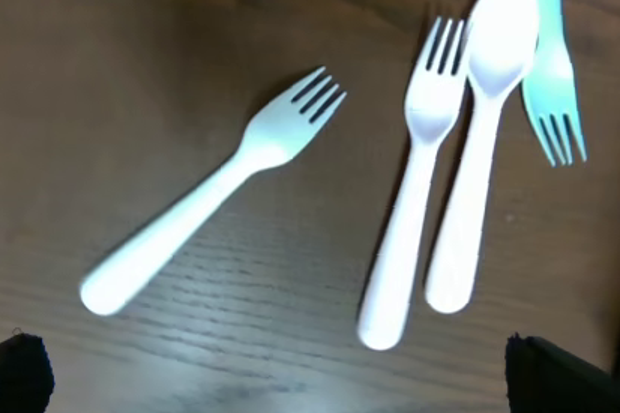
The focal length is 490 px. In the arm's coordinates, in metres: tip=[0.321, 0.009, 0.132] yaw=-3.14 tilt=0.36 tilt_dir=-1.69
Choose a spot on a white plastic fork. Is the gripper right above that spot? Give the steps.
White plastic fork: at (284, 128)
Where the gripper would land: (255, 231)
Error right in the picture ≈ 0.013 m
Error up in the picture ≈ 0.049 m
Picture right, in the arm's axes = (cos(yaw), sin(yaw)) = (cos(-3.14), sin(-3.14)) = (-1.000, -0.002)
Picture up, in the arm's axes = (-sin(yaw), cos(yaw)) = (0.002, -1.000)
Move = error right × picture right + error up × picture up = 0.013 × (-1.000, -0.002) + 0.049 × (0.002, -1.000) = (-0.013, -0.049) m
New position = tip + move = (0.321, 0.009) + (-0.013, -0.049) = (0.308, -0.040) m
Distance to move = √((-0.013)² + (-0.049)²) = 0.051 m
Lined up (within 0.02 m)? 0.051 ≥ 0.02, so no
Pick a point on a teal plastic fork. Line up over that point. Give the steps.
Teal plastic fork: at (550, 81)
Where the gripper would land: (255, 231)
Error right in the picture ≈ 0.139 m
Error up in the picture ≈ 0.073 m
Picture right, in the arm's axes = (cos(yaw), sin(yaw)) = (cos(-3.14), sin(-3.14)) = (-1.000, -0.002)
Picture up, in the arm's axes = (-sin(yaw), cos(yaw)) = (0.002, -1.000)
Move = error right × picture right + error up × picture up = 0.139 × (-1.000, -0.002) + 0.073 × (0.002, -1.000) = (-0.139, -0.073) m
New position = tip + move = (0.321, 0.009) + (-0.139, -0.073) = (0.182, -0.064) m
Distance to move = √((-0.139)² + (-0.073)²) = 0.157 m
Lined up to begin with (within 0.02 m)? 0.157 ≥ 0.02, so no
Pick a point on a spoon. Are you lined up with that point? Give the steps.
Spoon: at (503, 18)
Where the gripper would land: (255, 231)
Error right in the picture ≈ 0.112 m
Error up in the picture ≈ 0.100 m
Picture right, in the arm's axes = (cos(yaw), sin(yaw)) = (cos(-3.14), sin(-3.14)) = (-1.000, -0.002)
Picture up, in the arm's axes = (-sin(yaw), cos(yaw)) = (0.002, -1.000)
Move = error right × picture right + error up × picture up = 0.112 × (-1.000, -0.002) + 0.100 × (0.002, -1.000) = (-0.112, -0.100) m
New position = tip + move = (0.321, 0.009) + (-0.112, -0.100) = (0.209, -0.091) m
Distance to move = √((-0.112)² + (-0.100)²) = 0.150 m
Lined up (within 0.02 m)? 0.150 ≥ 0.02, so no
